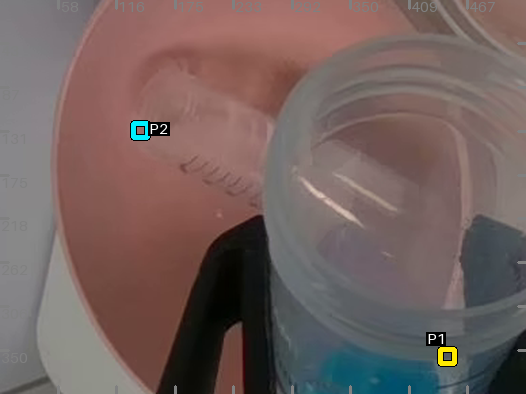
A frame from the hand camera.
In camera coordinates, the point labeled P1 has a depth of four inches.
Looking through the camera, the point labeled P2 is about twelve inches away.
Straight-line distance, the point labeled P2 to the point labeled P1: nine inches.
